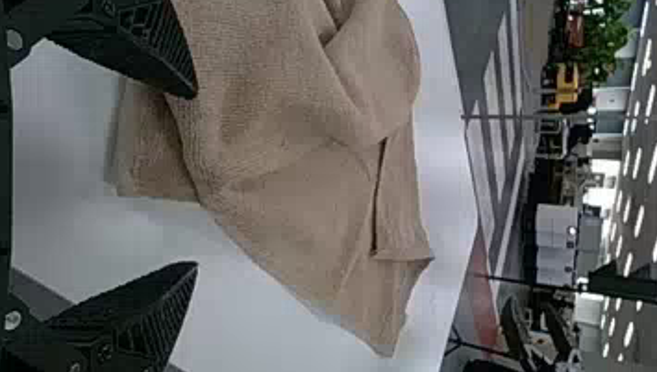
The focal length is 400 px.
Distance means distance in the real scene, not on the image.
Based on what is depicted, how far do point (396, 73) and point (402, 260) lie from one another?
23.7 centimetres

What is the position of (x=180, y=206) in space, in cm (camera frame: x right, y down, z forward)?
(-9.1, 1.3, 25.2)

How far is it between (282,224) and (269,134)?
8.2cm

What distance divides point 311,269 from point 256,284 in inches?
2.57

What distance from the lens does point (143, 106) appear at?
0.222 m

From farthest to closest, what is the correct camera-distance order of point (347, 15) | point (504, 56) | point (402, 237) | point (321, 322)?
point (504, 56) → point (402, 237) → point (321, 322) → point (347, 15)

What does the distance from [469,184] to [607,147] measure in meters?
10.462

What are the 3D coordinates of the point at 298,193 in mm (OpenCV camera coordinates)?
(-24, 6, 336)

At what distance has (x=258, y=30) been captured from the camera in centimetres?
22.7

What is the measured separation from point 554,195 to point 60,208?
31.918 feet

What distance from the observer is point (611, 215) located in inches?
343.26

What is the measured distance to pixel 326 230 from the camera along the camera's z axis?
0.376 metres

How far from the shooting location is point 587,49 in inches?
349.97

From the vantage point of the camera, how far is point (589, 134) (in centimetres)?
932.0

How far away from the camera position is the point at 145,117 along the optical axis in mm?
223

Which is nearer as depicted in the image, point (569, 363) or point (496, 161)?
point (569, 363)

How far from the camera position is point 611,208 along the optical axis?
8.775 metres

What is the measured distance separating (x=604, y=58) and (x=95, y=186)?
1106.1 centimetres

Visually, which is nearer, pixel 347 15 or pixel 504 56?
pixel 347 15

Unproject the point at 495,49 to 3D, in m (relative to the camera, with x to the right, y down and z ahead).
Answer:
(2.007, -1.651, 4.691)

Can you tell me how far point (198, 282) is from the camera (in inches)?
10.58

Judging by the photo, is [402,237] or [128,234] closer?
[128,234]

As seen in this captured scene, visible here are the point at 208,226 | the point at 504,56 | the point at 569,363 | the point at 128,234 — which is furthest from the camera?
the point at 504,56
